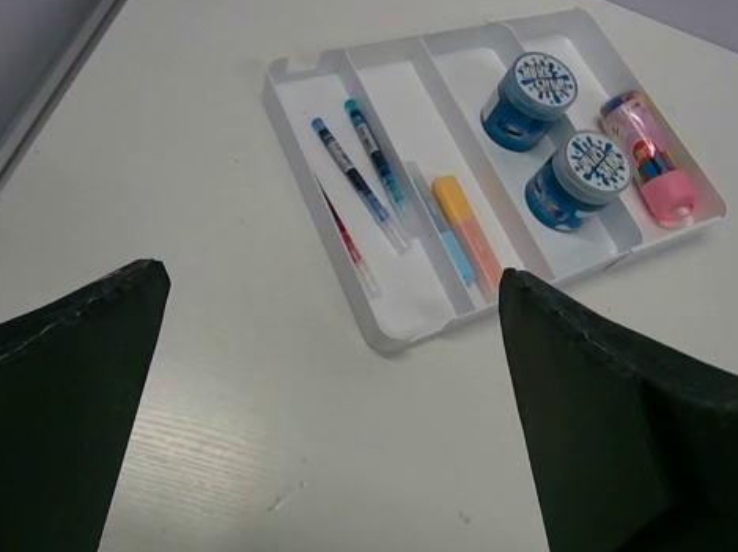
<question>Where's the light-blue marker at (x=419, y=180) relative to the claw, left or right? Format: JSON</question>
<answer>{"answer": "right"}</answer>
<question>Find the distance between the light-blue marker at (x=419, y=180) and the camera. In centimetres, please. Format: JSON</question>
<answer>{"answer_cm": 54.2}</answer>
